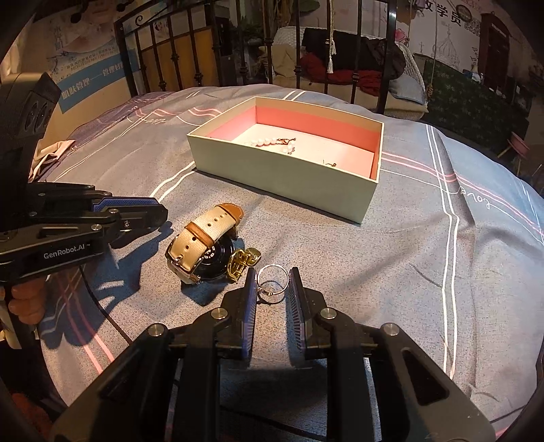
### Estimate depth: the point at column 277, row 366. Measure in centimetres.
10 centimetres

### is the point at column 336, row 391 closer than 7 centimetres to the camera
Yes

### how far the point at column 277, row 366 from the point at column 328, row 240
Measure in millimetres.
102 millimetres

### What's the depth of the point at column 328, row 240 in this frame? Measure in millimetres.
164 millimetres

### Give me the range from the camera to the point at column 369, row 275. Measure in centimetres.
14 centimetres

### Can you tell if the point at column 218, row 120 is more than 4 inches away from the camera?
Yes

